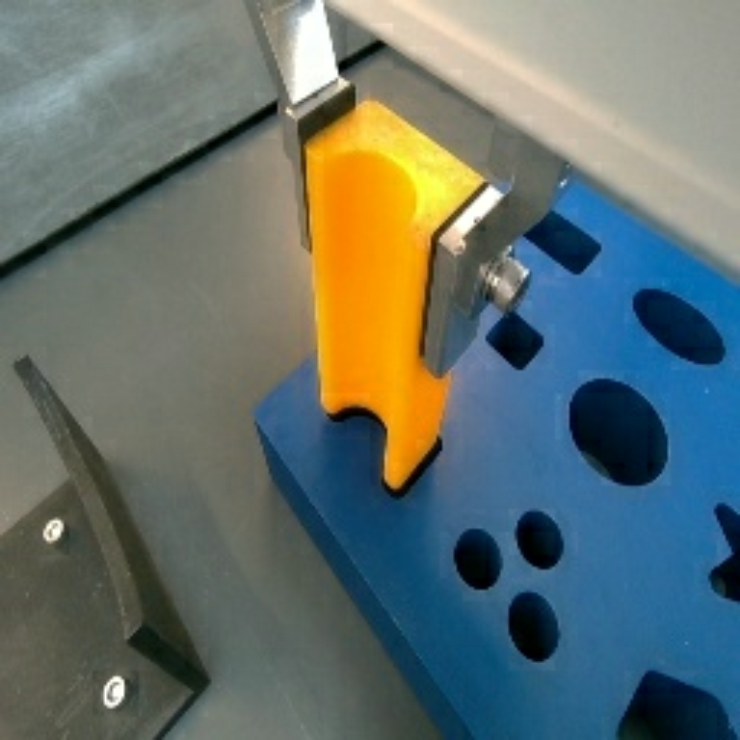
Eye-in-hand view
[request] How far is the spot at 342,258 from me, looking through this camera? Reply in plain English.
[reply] That's 154 mm.
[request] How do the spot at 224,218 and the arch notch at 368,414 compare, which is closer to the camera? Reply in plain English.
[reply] The arch notch at 368,414 is nearer.
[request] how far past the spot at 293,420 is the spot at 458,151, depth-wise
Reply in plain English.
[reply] My estimate is 177 mm.
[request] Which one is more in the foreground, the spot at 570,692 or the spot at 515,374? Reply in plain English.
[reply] The spot at 570,692.
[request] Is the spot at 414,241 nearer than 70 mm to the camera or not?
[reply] No.
